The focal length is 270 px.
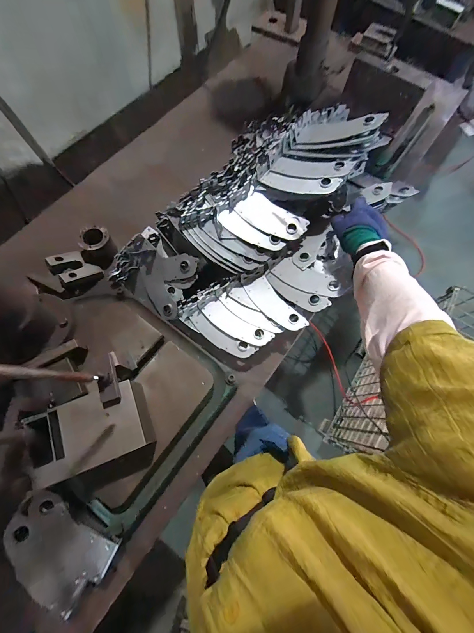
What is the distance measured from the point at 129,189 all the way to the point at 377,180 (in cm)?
72.3

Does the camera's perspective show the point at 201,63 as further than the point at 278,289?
Yes

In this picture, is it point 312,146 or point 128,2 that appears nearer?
point 312,146

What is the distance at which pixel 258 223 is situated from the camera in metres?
0.636

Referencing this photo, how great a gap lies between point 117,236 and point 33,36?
2.313ft

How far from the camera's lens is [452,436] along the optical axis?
198mm

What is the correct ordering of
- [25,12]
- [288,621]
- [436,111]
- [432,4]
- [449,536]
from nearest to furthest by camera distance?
[449,536], [288,621], [25,12], [436,111], [432,4]

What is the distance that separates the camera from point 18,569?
449mm

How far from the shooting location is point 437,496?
0.189 metres

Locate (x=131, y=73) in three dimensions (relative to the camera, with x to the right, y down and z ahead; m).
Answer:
(-0.450, -1.040, 1.145)

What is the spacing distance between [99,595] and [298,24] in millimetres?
1782

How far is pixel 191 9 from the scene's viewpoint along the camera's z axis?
3.667ft

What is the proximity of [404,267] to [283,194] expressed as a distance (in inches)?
12.52

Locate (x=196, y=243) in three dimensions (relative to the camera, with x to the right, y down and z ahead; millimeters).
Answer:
(-93, -167, 612)

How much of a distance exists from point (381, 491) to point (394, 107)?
3.177ft

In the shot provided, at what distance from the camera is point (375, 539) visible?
0.189 meters

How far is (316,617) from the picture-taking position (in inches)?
6.86

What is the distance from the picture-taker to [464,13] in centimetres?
107.9

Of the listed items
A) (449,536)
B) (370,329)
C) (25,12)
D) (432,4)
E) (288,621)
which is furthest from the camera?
(432,4)

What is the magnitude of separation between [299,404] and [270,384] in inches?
7.77

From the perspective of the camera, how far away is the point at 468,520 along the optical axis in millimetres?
167

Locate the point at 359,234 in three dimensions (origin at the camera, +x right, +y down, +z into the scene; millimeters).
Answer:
(229, -152, 498)

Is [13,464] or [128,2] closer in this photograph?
[13,464]
